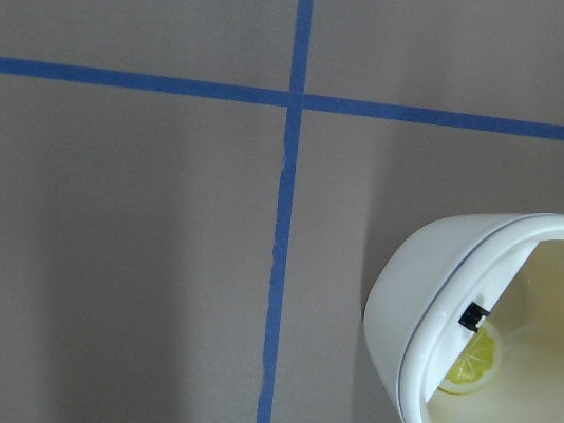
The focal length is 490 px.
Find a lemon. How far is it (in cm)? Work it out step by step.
Position in the image: (474, 368)
Edge pixels: (456, 394), (498, 334)
Span in pixels = √((498 - 456)² + (394 - 334)²) = 73 px
Physical span ≈ 5.1 cm
Distance = focal length · physical span / span in pixels = 490 · 5.1 / 73 = 34.2 cm
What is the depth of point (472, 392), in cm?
33.8
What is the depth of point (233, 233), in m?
0.33
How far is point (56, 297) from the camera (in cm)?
32.4
